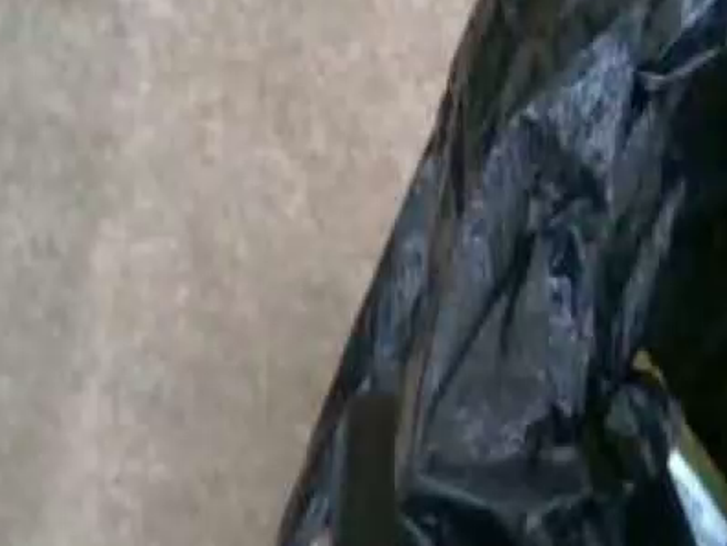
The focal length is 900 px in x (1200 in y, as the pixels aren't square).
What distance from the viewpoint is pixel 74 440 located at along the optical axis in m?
0.41

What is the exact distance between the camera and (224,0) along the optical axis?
0.51 meters

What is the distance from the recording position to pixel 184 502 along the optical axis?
406 millimetres

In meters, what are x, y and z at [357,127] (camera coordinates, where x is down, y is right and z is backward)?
(-0.059, -0.003, -0.502)

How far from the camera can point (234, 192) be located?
470 mm

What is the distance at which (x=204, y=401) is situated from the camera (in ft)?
1.40

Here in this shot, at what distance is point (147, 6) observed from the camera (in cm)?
50.0

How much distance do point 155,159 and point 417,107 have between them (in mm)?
148

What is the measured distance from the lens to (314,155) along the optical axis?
0.49 meters

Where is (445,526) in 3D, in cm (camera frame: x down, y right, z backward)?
(2.1, 0.9, -9.7)

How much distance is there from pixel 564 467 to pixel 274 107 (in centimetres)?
41.1

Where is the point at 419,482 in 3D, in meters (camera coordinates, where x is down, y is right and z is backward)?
(0.017, 0.006, -0.098)

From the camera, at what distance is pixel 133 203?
0.46 m

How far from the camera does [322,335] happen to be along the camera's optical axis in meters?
0.45
